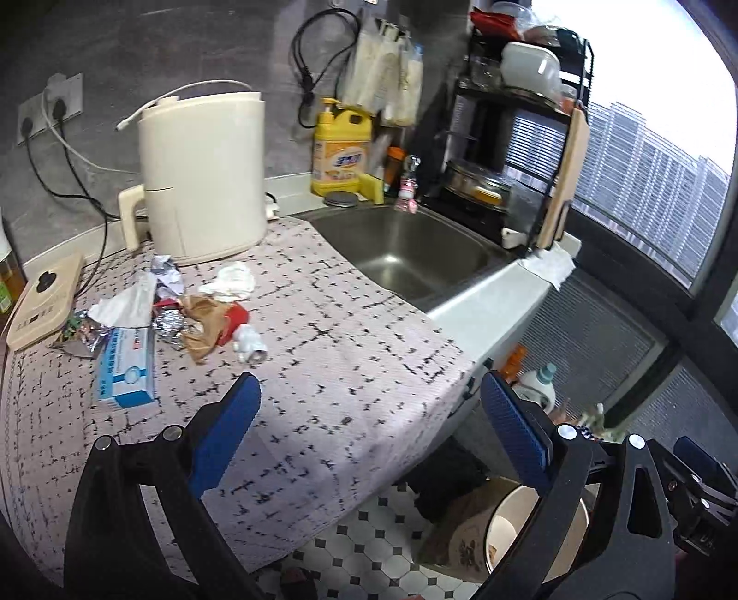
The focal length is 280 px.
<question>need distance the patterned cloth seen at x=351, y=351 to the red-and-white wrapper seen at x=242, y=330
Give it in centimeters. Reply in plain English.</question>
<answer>About 11.8 cm apart.</answer>
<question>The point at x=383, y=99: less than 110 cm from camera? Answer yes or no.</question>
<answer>yes</answer>
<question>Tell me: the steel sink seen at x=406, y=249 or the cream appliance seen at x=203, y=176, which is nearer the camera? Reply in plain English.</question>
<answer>Should be the cream appliance.</answer>
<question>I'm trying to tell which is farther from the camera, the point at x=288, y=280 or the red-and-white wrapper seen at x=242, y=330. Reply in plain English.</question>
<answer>The farther one is the point at x=288, y=280.</answer>
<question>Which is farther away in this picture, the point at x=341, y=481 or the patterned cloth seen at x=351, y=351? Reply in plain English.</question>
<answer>The patterned cloth seen at x=351, y=351 is further.</answer>
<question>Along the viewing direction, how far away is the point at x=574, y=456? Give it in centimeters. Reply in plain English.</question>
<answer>About 5.4 cm.</answer>
